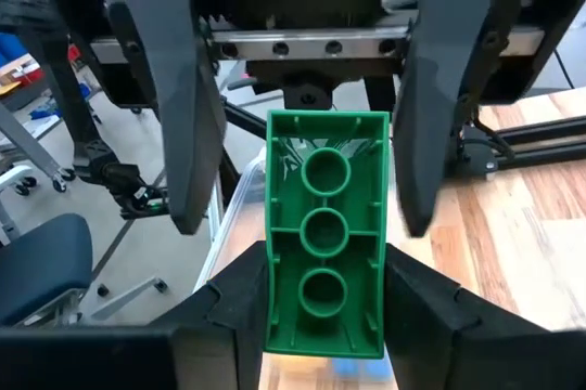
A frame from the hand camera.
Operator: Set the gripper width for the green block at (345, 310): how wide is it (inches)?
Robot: 1.2
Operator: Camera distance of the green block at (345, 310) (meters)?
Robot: 0.099
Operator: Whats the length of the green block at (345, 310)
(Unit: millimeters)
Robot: 66
